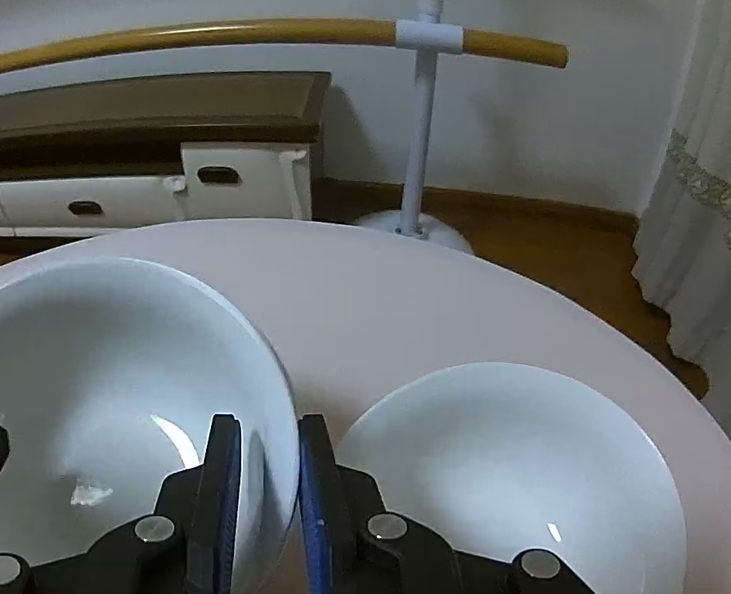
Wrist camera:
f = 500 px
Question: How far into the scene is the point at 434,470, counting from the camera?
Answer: 6.0 inches or so.

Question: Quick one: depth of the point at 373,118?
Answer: Its depth is about 50.0 inches.

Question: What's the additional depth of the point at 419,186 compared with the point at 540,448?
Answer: The point at 419,186 sits 37.2 inches further back.

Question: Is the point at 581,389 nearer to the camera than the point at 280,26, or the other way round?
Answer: Should be the point at 581,389.

